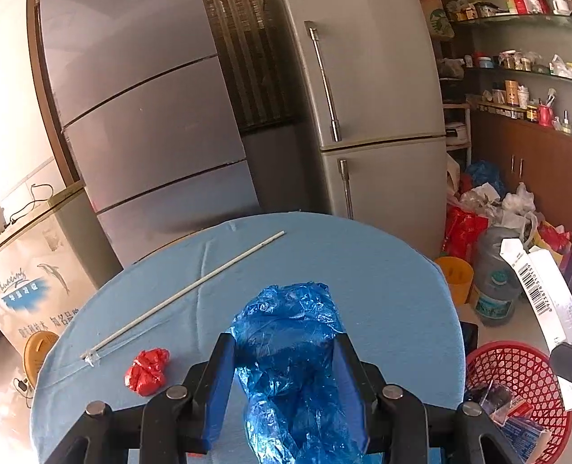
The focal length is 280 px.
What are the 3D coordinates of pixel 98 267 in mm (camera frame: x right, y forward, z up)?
(-832, 1015, -129)

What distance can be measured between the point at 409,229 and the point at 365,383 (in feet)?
3.498

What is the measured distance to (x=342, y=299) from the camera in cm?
43.9

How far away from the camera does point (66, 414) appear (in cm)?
29.0

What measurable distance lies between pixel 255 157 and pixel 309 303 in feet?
4.651

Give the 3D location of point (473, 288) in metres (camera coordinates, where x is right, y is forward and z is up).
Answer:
(0.784, 0.941, -0.207)

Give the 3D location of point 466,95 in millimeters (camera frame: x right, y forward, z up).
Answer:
(1014, 1178, 818)

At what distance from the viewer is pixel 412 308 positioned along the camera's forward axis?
15.15 inches

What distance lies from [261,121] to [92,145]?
956 mm

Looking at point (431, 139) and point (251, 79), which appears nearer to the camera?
point (431, 139)

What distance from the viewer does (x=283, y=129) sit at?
4.708ft

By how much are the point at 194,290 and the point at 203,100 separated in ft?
1.782

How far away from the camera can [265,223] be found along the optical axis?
2.521 feet

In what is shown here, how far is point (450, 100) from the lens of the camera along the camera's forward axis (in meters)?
1.159

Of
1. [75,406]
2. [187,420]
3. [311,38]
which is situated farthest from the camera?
[311,38]

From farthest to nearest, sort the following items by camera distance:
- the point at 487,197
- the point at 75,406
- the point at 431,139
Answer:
the point at 487,197, the point at 431,139, the point at 75,406

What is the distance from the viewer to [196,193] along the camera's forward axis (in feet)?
2.764

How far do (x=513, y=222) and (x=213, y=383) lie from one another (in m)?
1.312

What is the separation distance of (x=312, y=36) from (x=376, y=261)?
2.248 feet

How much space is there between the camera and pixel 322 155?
0.889 m

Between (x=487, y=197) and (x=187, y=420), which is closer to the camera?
(x=187, y=420)

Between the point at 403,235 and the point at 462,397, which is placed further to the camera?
the point at 403,235

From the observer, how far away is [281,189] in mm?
1569
